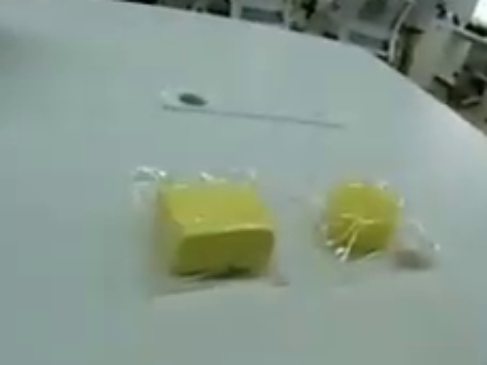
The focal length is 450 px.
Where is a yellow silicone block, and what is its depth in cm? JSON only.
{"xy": [216, 231], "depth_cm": 35.0}
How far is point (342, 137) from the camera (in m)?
0.709
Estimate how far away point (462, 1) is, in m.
5.716
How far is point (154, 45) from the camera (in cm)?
81.7
